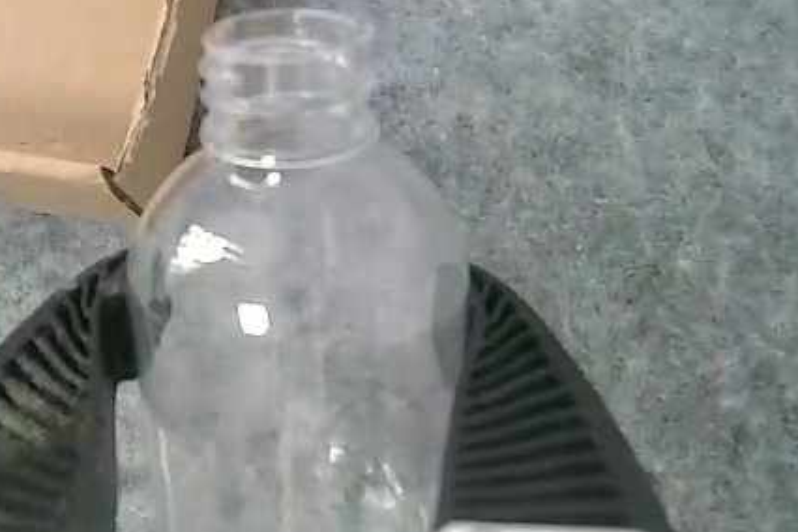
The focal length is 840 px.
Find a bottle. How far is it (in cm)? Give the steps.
Position in the image: (298, 274)
Edges: (133, 300), (463, 300)
Apparent size = 463 − 133 = 330 px
Actual size ≈ 4.6 cm
Distance from the camera = focal length × actual size ÷ apparent size = 840 × 4.6 ÷ 330 = 11.7 cm
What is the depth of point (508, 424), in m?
0.095
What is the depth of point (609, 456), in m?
0.089
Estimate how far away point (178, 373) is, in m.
0.114
